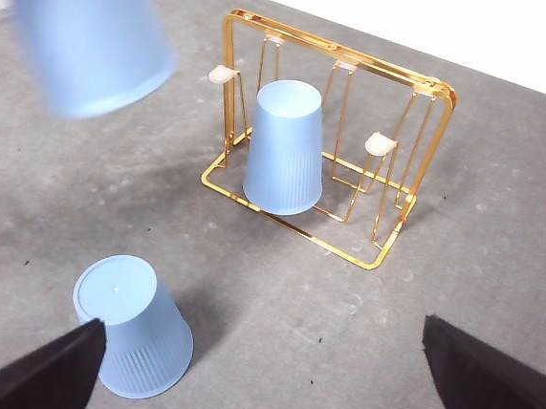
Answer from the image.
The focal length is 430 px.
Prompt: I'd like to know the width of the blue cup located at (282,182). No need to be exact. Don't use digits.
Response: seven centimetres

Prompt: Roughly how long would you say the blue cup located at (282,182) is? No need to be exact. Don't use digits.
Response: thirteen centimetres

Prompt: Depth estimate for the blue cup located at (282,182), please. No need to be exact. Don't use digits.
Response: forty centimetres

